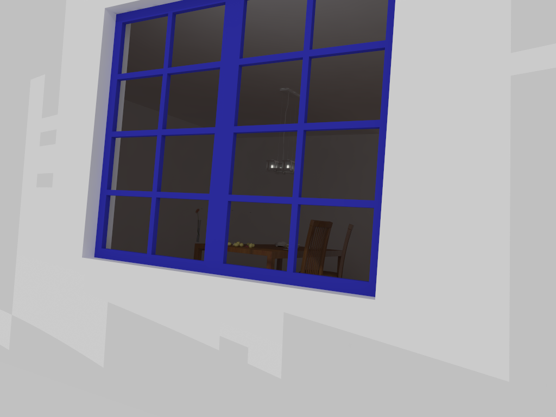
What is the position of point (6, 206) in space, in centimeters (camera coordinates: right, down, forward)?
(-174, -1, 309)

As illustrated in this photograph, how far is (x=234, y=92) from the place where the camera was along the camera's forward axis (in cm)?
237

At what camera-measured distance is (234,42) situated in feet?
7.87

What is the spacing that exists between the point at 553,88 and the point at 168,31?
1907 mm

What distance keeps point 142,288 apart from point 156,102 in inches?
175

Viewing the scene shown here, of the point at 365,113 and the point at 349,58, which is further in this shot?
the point at 365,113

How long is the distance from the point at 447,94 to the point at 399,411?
3.92ft

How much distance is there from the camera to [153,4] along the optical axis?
8.76ft

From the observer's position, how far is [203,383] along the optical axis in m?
2.24

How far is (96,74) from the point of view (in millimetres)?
2756

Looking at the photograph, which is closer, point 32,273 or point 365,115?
point 32,273

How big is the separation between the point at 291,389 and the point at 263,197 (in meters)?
0.85

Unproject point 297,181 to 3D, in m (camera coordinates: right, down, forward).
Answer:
(0.09, -0.12, 2.17)

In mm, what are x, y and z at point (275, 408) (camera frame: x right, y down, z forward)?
(-13, 849, 2050)

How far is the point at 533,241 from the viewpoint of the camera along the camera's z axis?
1622 mm

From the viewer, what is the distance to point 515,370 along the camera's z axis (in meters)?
1.62

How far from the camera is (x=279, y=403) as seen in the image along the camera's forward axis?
204 cm

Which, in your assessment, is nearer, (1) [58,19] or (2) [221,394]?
(2) [221,394]

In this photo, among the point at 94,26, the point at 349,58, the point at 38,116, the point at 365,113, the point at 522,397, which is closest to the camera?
the point at 522,397

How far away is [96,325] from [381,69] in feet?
10.9

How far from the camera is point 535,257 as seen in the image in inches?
63.6

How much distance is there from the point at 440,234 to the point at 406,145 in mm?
364

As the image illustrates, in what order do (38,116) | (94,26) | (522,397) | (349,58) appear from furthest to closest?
1. (349,58)
2. (38,116)
3. (94,26)
4. (522,397)
